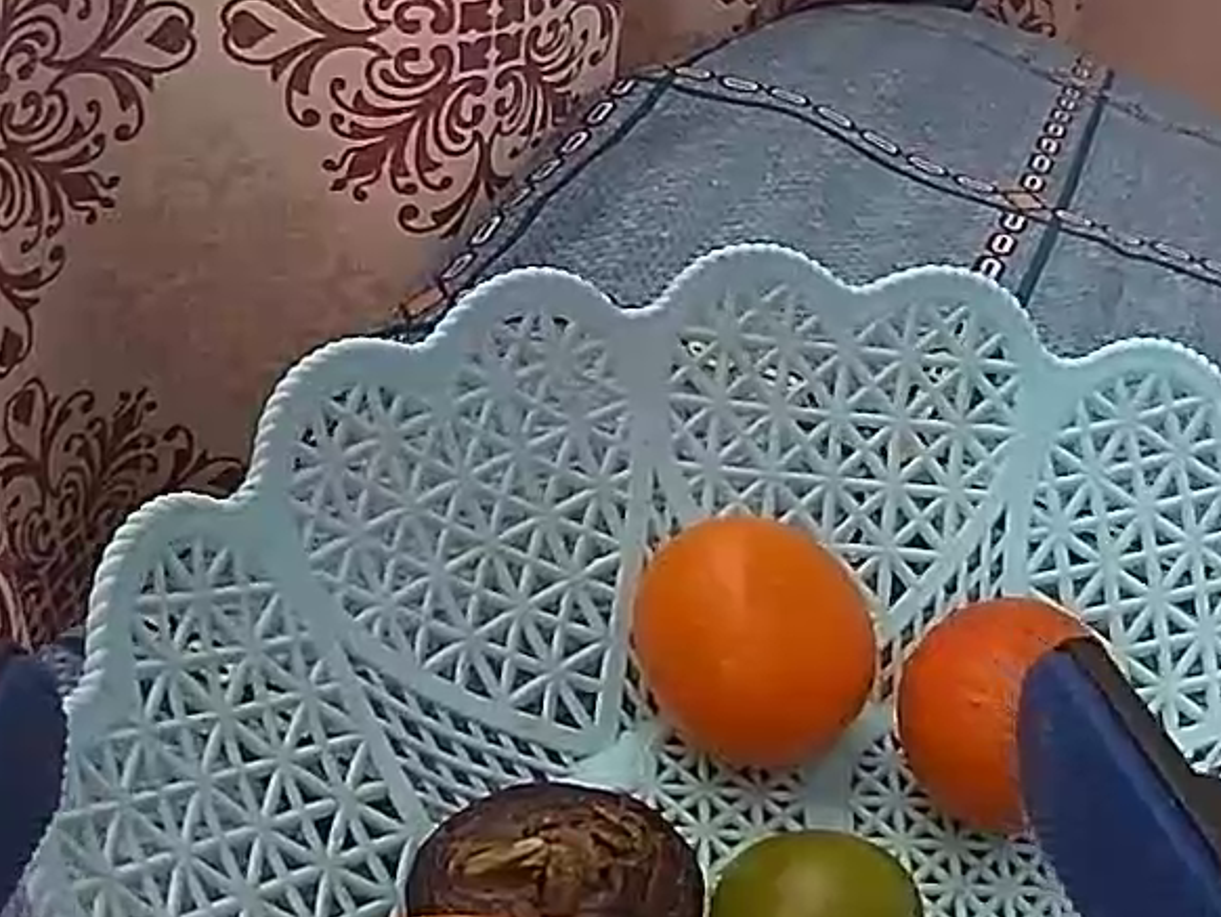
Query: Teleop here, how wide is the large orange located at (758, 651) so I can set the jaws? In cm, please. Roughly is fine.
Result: ~4 centimeters.
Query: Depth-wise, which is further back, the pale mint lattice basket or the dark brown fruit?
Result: The pale mint lattice basket.
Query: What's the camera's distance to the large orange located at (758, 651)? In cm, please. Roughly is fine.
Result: ~19 centimeters.
